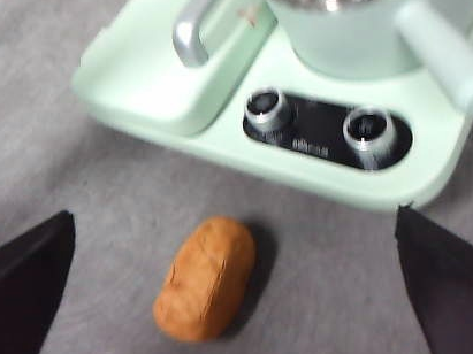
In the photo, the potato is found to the left of the gripper.
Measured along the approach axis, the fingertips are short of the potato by 180 millimeters.
